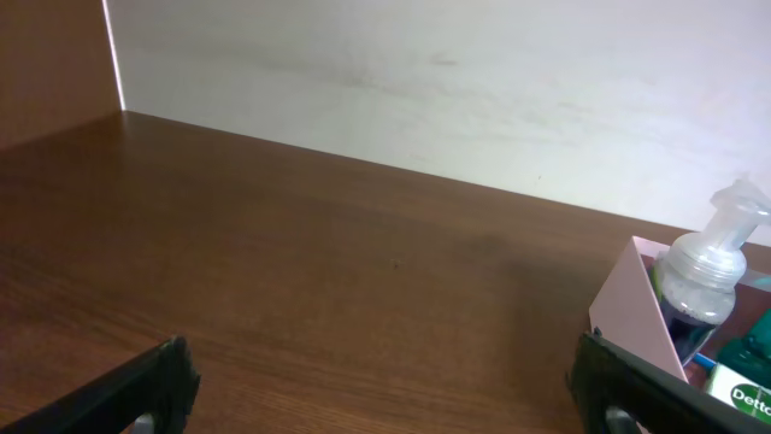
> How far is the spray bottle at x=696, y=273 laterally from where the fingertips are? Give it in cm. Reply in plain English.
Probably 21.7 cm to the right.
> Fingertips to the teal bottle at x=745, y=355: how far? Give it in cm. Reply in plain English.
39.9 cm in a straight line.
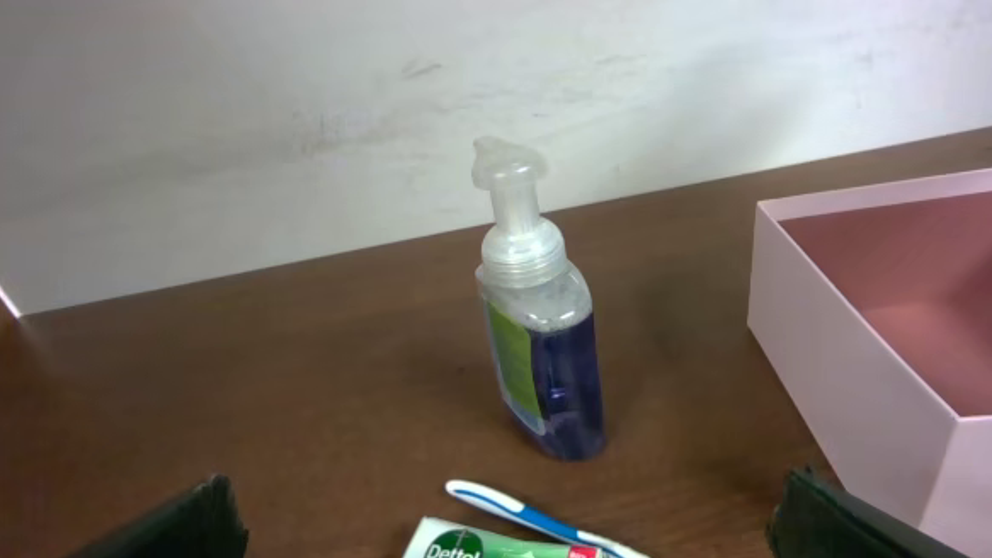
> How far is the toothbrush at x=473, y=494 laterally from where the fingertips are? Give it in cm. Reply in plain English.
Probably 2.0 cm to the left.
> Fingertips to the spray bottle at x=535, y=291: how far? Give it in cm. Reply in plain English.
17.0 cm in a straight line.
